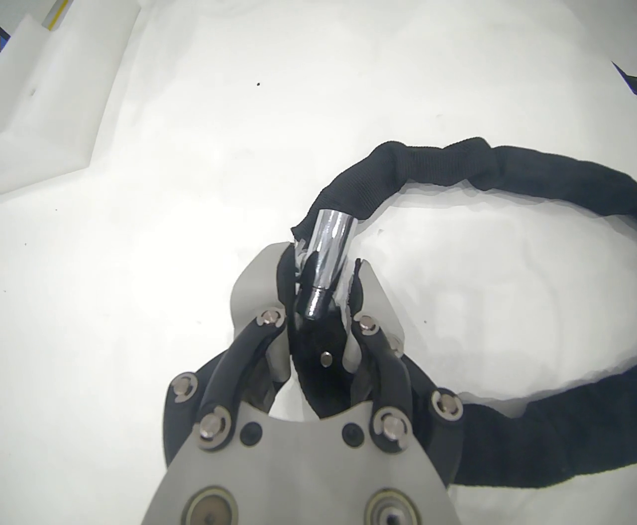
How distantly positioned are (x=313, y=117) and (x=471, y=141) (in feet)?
0.333

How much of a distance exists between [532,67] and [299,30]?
0.182 meters

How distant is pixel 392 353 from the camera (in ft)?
0.262

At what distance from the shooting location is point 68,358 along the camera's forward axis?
0.502 feet

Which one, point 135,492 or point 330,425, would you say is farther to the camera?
point 135,492

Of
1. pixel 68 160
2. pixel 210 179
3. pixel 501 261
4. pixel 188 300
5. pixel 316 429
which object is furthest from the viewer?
pixel 68 160

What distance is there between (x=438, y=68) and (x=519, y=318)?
17.3 centimetres

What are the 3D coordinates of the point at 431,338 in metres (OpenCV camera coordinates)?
(0.063, 0.036, 0.117)

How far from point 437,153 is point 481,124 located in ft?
0.172

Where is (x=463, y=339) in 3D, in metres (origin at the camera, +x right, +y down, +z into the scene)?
(0.078, 0.036, 0.114)

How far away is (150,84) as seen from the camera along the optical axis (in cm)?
21.3

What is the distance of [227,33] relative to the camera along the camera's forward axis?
0.210m

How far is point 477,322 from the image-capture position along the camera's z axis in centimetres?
11.5

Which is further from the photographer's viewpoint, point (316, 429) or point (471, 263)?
point (471, 263)

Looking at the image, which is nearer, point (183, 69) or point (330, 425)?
point (330, 425)

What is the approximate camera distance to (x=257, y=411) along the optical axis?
0.210 ft

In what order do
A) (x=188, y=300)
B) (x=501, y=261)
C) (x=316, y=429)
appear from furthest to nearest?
(x=188, y=300) > (x=501, y=261) > (x=316, y=429)

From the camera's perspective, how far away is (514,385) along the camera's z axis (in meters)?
0.104

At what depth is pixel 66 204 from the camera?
193 mm

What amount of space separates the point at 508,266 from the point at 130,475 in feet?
0.785

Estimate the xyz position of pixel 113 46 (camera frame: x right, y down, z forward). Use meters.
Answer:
(-0.208, -0.239, 0.230)

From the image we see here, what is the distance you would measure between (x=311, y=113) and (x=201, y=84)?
0.110 meters

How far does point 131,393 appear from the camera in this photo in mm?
138
